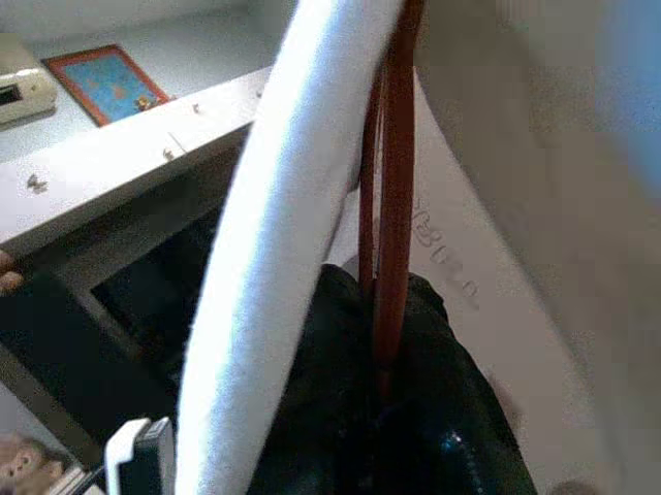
In this image, the depth of the spot at (336, 269) is roughly 3 inches.
The range from the camera to the spot at (425, 305) is 3 inches.
The spot at (336, 269) and the spot at (385, 298) are 1 inch apart.
